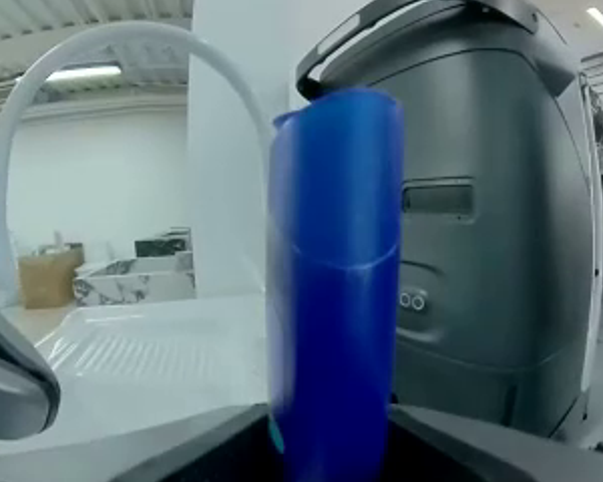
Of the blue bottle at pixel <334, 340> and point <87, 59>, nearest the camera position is the blue bottle at pixel <334, 340>.
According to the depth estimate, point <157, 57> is three hundred twelve centimetres from the camera.
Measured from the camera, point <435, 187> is forty-one centimetres away.
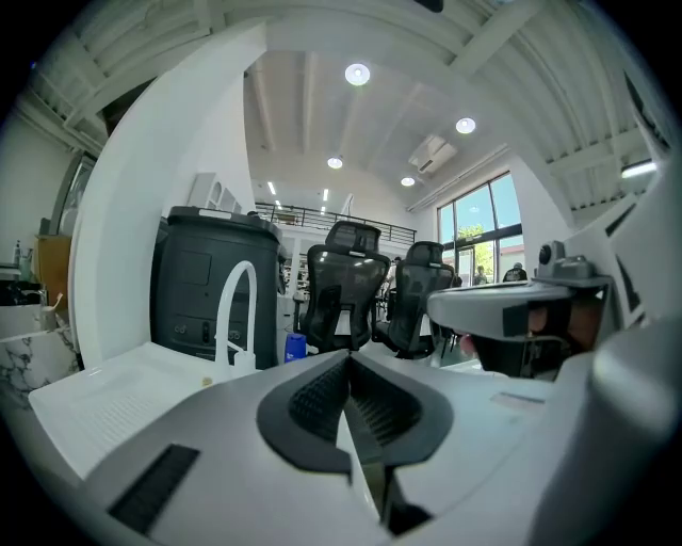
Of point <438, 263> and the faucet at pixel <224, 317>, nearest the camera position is the faucet at pixel <224, 317>.
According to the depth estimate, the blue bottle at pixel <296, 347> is thirty-eight centimetres from the camera.
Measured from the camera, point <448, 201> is four hundred eighty-two centimetres away.
